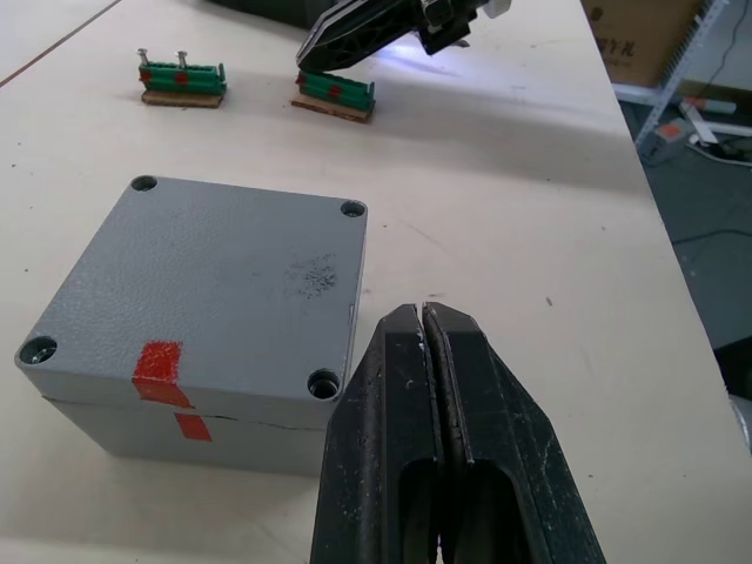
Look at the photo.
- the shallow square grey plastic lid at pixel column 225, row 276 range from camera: 125 mm
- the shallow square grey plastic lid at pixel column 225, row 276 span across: 76 mm
